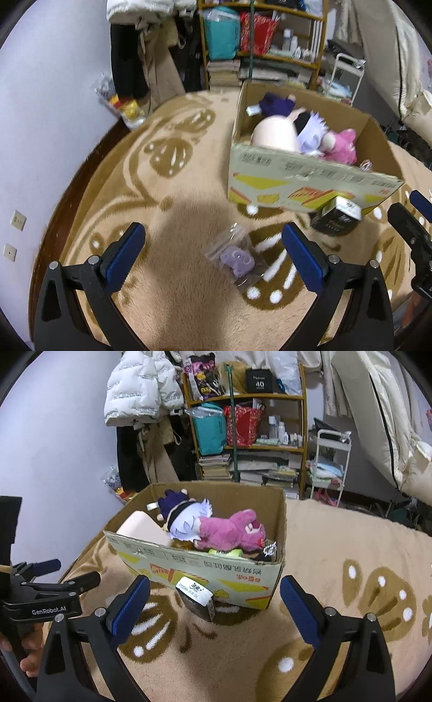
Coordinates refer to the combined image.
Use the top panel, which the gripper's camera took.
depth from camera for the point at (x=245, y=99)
22.6 cm from the camera.
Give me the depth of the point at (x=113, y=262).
The camera is 6.2 cm from the point at (x=113, y=262).
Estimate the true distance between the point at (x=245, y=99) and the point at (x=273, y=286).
It comes to 25.8 cm.
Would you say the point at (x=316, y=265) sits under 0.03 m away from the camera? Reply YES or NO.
NO
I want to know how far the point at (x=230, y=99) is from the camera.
Roughly 40.5 cm.
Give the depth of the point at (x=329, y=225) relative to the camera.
Its depth is about 17.2 cm.
